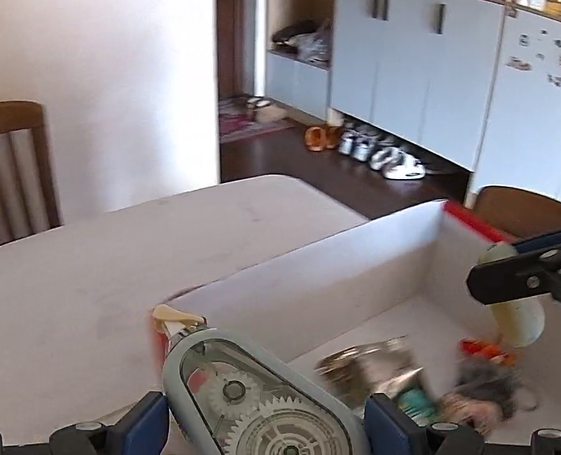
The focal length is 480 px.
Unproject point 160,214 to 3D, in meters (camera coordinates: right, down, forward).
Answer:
(-0.149, -0.017, 0.590)

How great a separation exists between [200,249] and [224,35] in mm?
2845

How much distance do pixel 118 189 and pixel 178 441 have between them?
1108mm

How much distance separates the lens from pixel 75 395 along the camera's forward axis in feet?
1.156

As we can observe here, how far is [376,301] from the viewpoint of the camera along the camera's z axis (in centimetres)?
43.4

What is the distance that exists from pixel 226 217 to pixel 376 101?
81.53 inches

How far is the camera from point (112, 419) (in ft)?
1.106

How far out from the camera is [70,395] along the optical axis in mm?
352

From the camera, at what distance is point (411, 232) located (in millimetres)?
418

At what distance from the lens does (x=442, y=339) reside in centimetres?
42.4

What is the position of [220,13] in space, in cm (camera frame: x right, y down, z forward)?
(-37.5, -140.7, 294.1)

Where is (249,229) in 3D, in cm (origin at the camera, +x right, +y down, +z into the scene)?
(-3.6, 0.2, 57.0)

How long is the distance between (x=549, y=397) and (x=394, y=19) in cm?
218.9

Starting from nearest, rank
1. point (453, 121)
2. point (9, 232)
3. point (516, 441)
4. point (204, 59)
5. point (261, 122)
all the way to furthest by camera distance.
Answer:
point (516, 441) → point (9, 232) → point (204, 59) → point (453, 121) → point (261, 122)

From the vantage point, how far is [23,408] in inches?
13.15

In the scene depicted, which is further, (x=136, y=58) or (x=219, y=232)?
(x=136, y=58)

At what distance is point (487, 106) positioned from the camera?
1.944m

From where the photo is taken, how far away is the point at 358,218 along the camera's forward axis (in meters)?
0.604

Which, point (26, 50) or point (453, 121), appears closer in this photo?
point (26, 50)

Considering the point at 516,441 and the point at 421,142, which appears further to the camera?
the point at 421,142

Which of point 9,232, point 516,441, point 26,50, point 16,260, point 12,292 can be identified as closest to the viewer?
point 516,441

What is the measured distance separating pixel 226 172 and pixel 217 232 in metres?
1.899

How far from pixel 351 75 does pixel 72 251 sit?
90.12 inches
